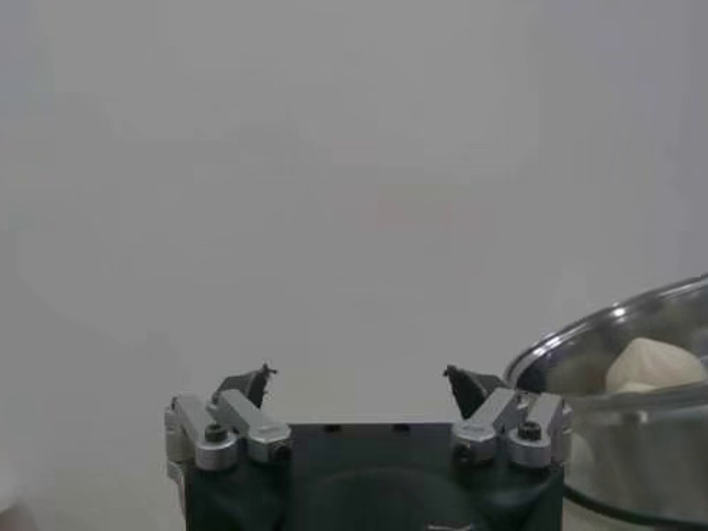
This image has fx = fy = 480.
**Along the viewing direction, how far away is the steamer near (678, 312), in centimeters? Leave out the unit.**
44.2

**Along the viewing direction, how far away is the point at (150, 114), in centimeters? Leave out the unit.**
64.0

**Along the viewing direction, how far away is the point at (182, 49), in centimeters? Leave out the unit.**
64.4

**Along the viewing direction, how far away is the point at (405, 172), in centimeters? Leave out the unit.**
66.0

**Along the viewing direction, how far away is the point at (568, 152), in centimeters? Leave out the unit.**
67.4

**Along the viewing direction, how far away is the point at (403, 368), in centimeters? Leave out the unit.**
65.1

